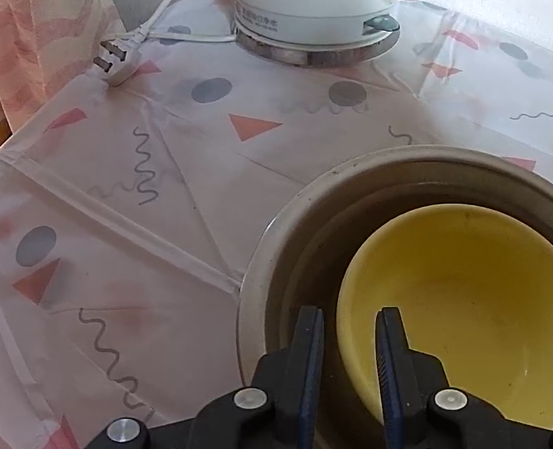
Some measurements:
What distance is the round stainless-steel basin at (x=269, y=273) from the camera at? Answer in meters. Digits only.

0.156

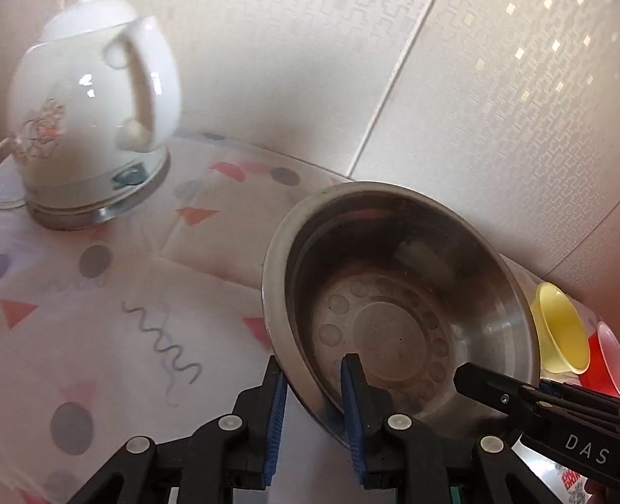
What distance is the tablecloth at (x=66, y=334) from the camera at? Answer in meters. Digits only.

0.145

